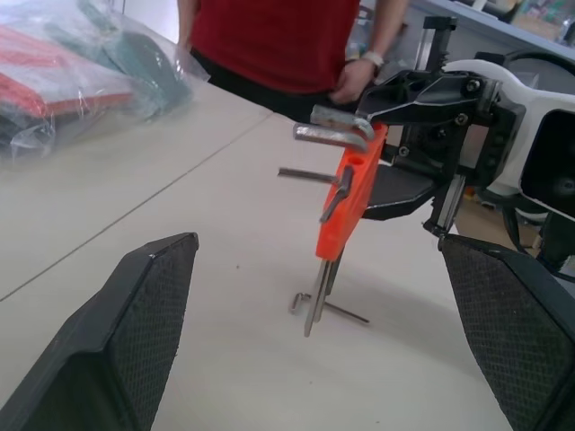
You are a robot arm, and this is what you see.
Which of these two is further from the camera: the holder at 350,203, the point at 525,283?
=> The holder at 350,203.
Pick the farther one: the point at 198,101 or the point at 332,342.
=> The point at 198,101.
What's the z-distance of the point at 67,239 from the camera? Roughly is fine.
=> 27 cm.
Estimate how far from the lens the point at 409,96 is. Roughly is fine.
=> 15 cm.
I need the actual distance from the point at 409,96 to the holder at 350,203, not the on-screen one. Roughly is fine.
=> 7 cm.
